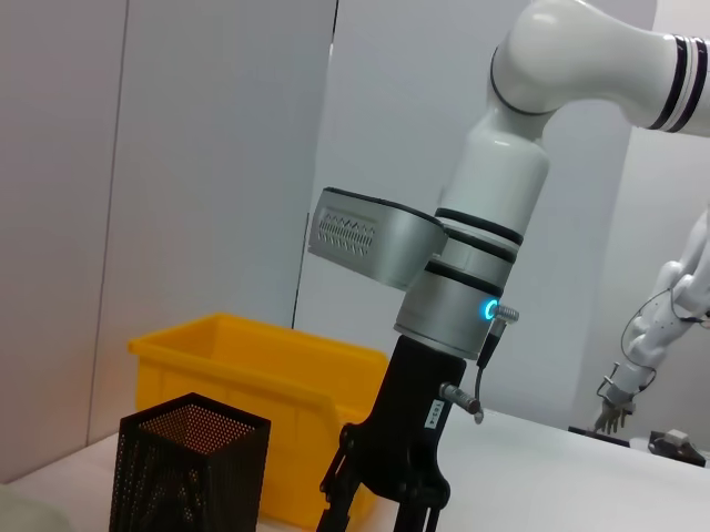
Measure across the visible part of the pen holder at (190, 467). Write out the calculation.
True span ~ 9.7 cm
Edges: (115, 459), (263, 473)
Span in pixels = sqrt((263 - 115)**2 + (473 - 459)**2) = 149 px
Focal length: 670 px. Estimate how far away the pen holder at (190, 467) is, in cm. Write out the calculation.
Depth = focal length * true span / span in pixels = 670 * 9.7 / 149 = 43.6 cm
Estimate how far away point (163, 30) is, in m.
0.610
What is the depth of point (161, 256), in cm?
67.1
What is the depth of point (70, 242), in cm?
55.5
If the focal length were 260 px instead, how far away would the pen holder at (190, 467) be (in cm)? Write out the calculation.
Depth = focal length * true span / span in pixels = 260 * 9.7 / 149 = 16.9 cm
